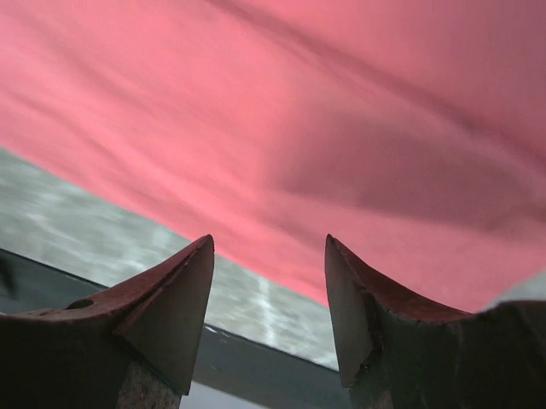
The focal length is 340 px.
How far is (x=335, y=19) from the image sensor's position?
0.124 meters

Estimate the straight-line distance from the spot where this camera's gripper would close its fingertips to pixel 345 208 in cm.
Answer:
5.0

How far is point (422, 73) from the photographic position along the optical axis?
0.128 meters

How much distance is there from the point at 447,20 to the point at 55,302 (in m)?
0.396

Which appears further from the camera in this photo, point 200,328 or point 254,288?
point 254,288

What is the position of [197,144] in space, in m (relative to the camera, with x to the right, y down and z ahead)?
(-0.043, -0.031, 0.175)

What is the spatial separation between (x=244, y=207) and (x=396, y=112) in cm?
9.7

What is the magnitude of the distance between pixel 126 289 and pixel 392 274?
154 mm

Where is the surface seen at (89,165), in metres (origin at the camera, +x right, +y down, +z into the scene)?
(-0.117, -0.023, 0.204)

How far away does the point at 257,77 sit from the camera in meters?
0.145

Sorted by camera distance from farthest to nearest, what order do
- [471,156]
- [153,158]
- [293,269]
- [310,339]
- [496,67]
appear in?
[310,339] > [293,269] > [153,158] > [471,156] > [496,67]

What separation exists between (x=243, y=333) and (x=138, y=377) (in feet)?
0.730

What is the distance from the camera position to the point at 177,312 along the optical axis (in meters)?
0.098

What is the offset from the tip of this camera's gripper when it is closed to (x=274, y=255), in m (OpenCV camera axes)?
(0.002, 0.015, 0.063)

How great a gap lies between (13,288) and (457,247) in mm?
407

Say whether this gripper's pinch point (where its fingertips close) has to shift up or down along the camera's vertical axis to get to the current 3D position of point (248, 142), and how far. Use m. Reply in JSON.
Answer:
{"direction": "up", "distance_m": 0.048}

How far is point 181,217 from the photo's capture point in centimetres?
21.3

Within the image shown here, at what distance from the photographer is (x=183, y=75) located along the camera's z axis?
153 millimetres

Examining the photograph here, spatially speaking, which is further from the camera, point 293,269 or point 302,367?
point 302,367

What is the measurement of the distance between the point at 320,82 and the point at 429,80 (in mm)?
43

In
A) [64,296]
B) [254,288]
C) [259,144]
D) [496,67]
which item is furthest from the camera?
[64,296]

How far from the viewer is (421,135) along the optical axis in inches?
5.61

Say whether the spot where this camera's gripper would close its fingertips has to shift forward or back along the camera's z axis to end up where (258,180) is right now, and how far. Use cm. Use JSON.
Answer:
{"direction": "forward", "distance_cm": 3.0}

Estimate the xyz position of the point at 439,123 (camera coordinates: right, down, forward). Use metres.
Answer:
(0.066, -0.033, 0.137)

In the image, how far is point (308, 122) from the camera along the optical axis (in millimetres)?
152

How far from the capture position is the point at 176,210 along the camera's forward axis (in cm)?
21.0

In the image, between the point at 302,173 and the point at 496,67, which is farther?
the point at 302,173
